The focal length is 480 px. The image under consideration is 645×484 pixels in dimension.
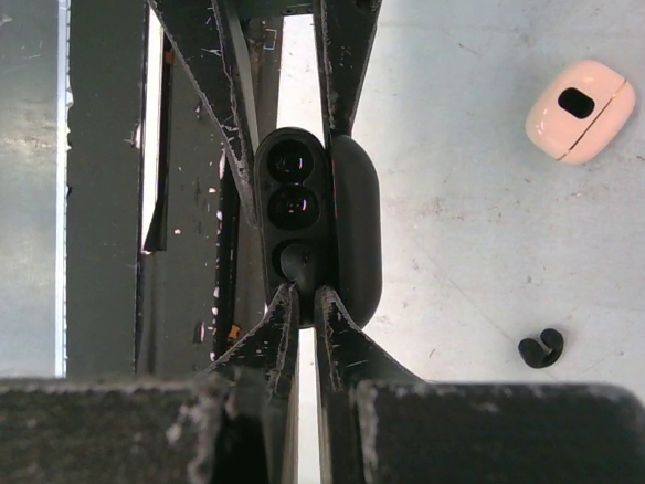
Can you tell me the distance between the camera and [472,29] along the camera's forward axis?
0.933 ft

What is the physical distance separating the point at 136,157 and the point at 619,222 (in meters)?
0.31

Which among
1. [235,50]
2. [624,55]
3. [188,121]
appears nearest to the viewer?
[235,50]

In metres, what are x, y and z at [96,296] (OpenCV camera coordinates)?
(-0.167, 0.040, 0.346)

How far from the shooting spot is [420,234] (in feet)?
1.00

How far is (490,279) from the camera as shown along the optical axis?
30.0cm

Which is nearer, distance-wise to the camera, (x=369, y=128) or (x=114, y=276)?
(x=369, y=128)

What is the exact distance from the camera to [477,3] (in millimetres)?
282

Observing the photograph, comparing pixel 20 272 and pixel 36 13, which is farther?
pixel 20 272

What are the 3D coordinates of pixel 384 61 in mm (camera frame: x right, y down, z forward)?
(39, -112, 295)

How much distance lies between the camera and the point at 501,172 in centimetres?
29.1

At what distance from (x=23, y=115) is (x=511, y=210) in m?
0.34

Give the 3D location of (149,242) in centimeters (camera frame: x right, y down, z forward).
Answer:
(-12.3, 0.0, 33.4)

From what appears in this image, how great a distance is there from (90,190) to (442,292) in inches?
10.04

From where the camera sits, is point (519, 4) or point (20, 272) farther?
point (20, 272)

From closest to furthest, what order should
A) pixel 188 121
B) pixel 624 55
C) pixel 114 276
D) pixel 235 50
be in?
pixel 235 50
pixel 624 55
pixel 188 121
pixel 114 276

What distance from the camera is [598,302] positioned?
0.29 meters

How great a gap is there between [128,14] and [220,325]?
22.2 cm

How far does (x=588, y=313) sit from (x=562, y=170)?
0.289 ft

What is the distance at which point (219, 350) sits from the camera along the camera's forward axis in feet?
1.12

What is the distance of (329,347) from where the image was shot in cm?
9.4

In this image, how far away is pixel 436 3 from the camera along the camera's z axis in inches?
11.27

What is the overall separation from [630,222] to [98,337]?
364 mm
